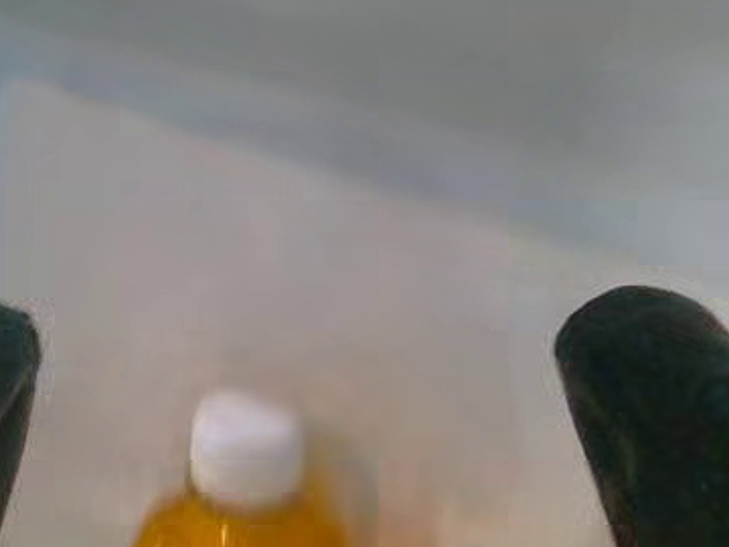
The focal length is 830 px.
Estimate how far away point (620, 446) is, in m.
0.088
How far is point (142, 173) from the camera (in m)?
0.231
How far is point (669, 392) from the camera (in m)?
0.077
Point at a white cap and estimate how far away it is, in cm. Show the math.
Position in the image: (246, 440)
Edges: (247, 394), (247, 507)
Span in the image = 507 - 394 = 113 px
Real span ~ 2.8 cm
Depth = focal length * real span / span in the image = 830 * 2.8 / 113 = 20.6 cm
